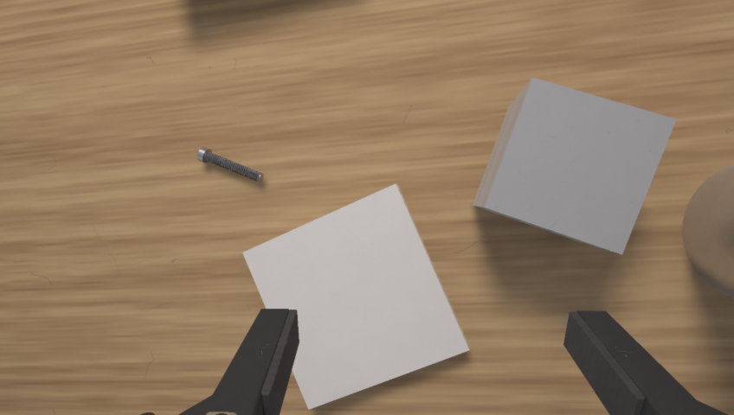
[request] What distance separates the bolt at column 228, row 164 from the camera?
(1) 308 mm
(2) 205 mm
(3) 137 mm
[reply] (2)
[request] How far from the camera would you say the block at column 574, row 163 is?
(1) 307 mm
(2) 64 mm
(3) 29 mm
(4) 141 mm
[reply] (4)
[request] What's farther from the viewpoint: the surface at column 35, row 346 or the surface at column 720, row 361?
(1) the surface at column 35, row 346
(2) the surface at column 720, row 361
[reply] (1)
[request] The tile at column 358, row 296 closer than 300 mm to the lens?
(1) Yes
(2) No
[reply] (1)
[request] Taking 500 mm as the threshold, is the surface at column 475, row 272 beyond it from the camera?
(1) No
(2) Yes
[reply] (1)
[request] Estimate depth: the surface at column 511, row 87.
(1) 99 mm
(2) 359 mm
(3) 189 mm
(4) 52 mm
[reply] (3)
